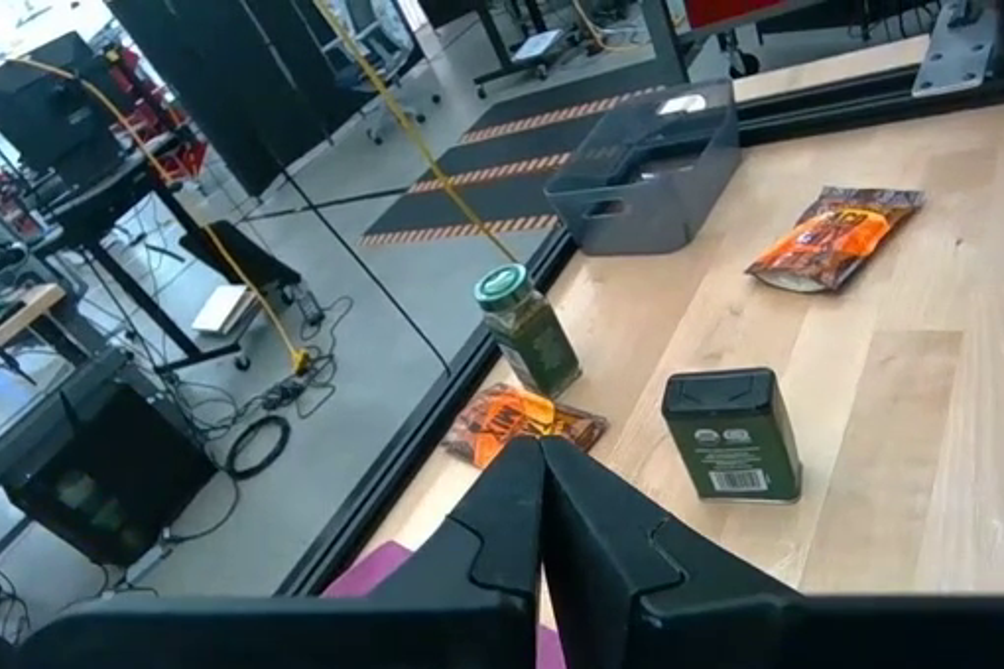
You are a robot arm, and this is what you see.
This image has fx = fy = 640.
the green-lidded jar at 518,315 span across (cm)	4.8
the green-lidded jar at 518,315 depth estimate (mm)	487
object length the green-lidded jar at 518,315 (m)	0.114
